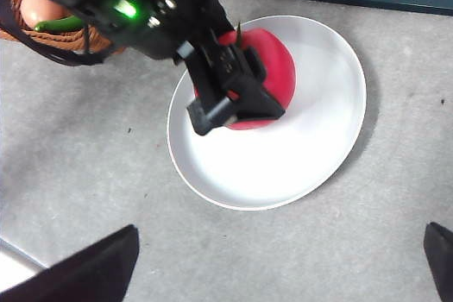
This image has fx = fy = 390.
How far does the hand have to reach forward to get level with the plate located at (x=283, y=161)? Something like 20.0 cm.
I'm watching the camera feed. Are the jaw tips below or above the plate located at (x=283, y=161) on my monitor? The jaw tips appear below the plate located at (x=283, y=161) in the photo.
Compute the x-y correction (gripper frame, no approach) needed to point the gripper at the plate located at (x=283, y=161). Move 0.1 cm to the right and 6.3 cm down.
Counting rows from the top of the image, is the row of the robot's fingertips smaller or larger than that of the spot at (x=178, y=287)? The row number is smaller for the robot's fingertips.
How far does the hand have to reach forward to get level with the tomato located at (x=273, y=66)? Something like 19.8 cm.
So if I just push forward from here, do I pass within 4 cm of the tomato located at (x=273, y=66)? yes
